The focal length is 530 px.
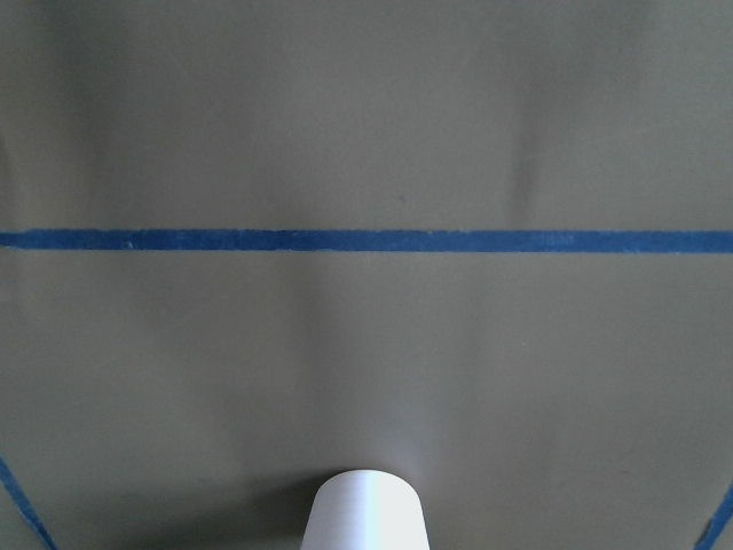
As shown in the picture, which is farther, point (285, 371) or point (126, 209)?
point (285, 371)

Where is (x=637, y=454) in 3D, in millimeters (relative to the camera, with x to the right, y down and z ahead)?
(135, 91, 266)

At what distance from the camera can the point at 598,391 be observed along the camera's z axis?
0.796ft

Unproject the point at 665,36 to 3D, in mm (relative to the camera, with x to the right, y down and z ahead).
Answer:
(91, -72, 160)

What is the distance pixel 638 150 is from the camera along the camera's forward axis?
180 millimetres

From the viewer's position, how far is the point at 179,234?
0.673 ft

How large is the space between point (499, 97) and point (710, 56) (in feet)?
0.212

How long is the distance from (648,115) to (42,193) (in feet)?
0.708

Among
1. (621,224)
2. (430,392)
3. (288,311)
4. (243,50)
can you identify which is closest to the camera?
(243,50)

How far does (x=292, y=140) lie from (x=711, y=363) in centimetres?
20.2

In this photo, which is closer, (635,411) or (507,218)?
(507,218)

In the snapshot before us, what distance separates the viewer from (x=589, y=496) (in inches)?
11.30

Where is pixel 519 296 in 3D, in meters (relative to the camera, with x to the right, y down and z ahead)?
(0.061, 0.009, 0.215)

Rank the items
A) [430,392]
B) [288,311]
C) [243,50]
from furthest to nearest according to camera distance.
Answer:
[430,392]
[288,311]
[243,50]

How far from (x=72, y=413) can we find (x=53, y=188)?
126 millimetres

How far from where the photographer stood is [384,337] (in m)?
0.230

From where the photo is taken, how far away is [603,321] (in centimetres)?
22.0

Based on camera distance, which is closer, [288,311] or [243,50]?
[243,50]

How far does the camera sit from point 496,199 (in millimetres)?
192

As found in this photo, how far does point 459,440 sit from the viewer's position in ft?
0.871

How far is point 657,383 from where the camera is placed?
0.783 ft

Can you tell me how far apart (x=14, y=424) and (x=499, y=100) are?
280mm

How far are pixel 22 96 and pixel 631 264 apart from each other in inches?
8.95
